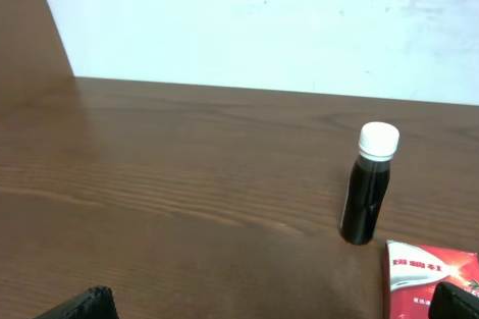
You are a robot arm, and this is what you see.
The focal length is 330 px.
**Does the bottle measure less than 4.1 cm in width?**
Yes.

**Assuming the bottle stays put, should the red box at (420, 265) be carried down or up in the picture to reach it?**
Up.

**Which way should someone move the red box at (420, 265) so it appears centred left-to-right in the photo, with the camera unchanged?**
Left.

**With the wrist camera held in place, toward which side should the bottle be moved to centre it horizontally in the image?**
Left.

